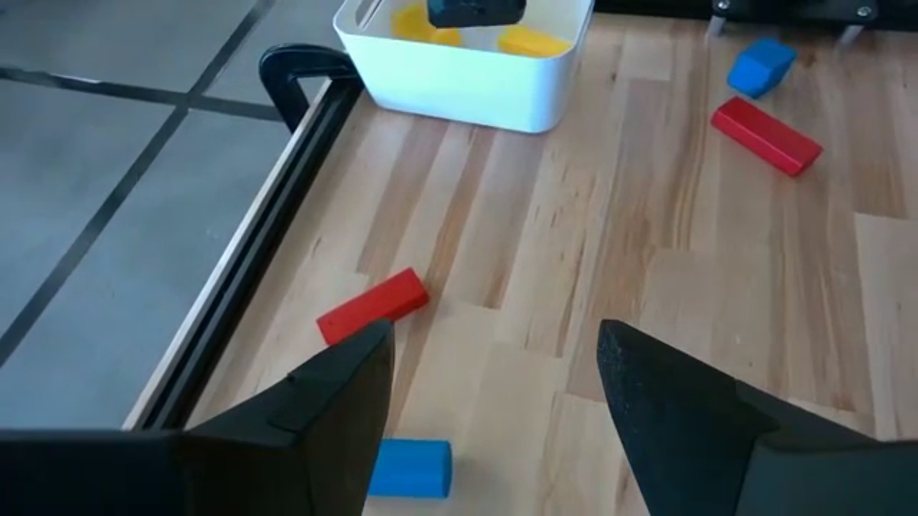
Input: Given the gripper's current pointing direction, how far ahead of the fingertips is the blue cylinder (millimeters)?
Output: 102 mm
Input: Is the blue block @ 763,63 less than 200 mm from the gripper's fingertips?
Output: no
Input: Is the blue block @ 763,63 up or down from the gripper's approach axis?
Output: up
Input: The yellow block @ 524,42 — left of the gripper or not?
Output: no
